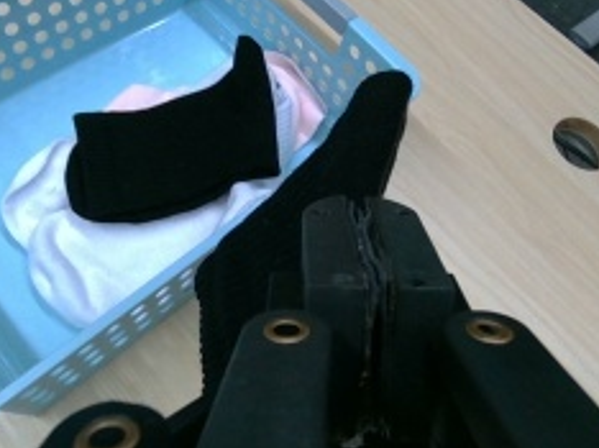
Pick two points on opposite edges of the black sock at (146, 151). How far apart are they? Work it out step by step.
Actual size ≈ 13.1 cm
Endpoints: (68, 184), (271, 100)
Apparent size = √((271 − 68)² + (184 − 100)²) = 220 px
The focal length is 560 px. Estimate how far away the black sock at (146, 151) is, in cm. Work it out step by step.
Depth = focal length × actual size / apparent size = 560 × 13.1 / 220 = 33.3 cm
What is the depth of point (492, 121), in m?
0.43
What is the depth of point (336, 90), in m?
0.39
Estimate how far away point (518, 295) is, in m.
0.37
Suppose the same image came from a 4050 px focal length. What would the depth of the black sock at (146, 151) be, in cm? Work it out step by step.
Depth = focal length × actual size / apparent size = 4050 × 13.1 / 220 = 241.2 cm
